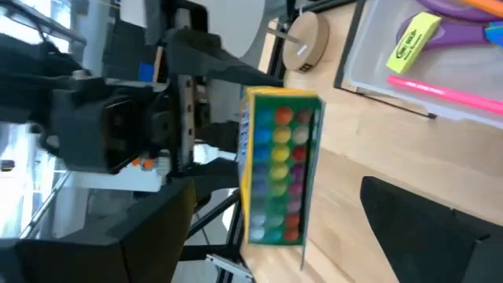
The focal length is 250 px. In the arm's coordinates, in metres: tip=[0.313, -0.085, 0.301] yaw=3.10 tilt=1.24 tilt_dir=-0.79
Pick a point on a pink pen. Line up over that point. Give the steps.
Pink pen: at (479, 102)
Going straight down, the gripper lands at: (277, 186)
Error right in the image ≈ 0.021 m
Error up in the image ≈ 0.067 m
Image right, in the arm's axes = (cos(yaw), sin(yaw)) = (cos(3.10), sin(3.10)) = (-0.999, 0.042)
Image up, in the arm's axes = (-sin(yaw), cos(yaw)) = (-0.042, -0.999)
Move = error right × image right + error up × image up = 0.021 × (-0.999, 0.042) + 0.067 × (-0.042, -0.999) = (-0.024, -0.066) m
New position = tip + move = (0.313, -0.085) + (-0.024, -0.066) = (0.289, -0.151) m
Length of the move = √((-0.024)² + (-0.066)²) = 0.070 m
Lined up already (within 0.02 m)? 0.070 ≥ 0.02, so no
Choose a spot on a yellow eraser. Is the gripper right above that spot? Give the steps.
Yellow eraser: at (420, 31)
Going straight down, the gripper lands at: (277, 186)
Error right in the image ≈ 0.003 m
Error up in the image ≈ 0.140 m
Image right, in the arm's axes = (cos(yaw), sin(yaw)) = (cos(3.10), sin(3.10)) = (-0.999, 0.042)
Image up, in the arm's axes = (-sin(yaw), cos(yaw)) = (-0.042, -0.999)
Move = error right × image right + error up × image up = 0.003 × (-0.999, 0.042) + 0.140 × (-0.042, -0.999) = (-0.009, -0.140) m
New position = tip + move = (0.313, -0.085) + (-0.009, -0.140) = (0.304, -0.225) m
Length of the move = √((-0.009)² + (-0.140)²) = 0.140 m
Lined up (within 0.02 m)? 0.140 ≥ 0.02, so no
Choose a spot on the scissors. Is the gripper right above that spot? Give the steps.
Scissors: at (457, 32)
Going straight down, the gripper lands at: (277, 186)
Error right in the image ≈ 0.023 m
Error up in the image ≈ 0.125 m
Image right, in the arm's axes = (cos(yaw), sin(yaw)) = (cos(3.10), sin(3.10)) = (-0.999, 0.042)
Image up, in the arm's axes = (-sin(yaw), cos(yaw)) = (-0.042, -0.999)
Move = error right × image right + error up × image up = 0.023 × (-0.999, 0.042) + 0.125 × (-0.042, -0.999) = (-0.028, -0.124) m
New position = tip + move = (0.313, -0.085) + (-0.028, -0.124) = (0.285, -0.209) m
Length of the move = √((-0.028)² + (-0.124)²) = 0.127 m
Lined up (within 0.02 m)? 0.127 ≥ 0.02, so no
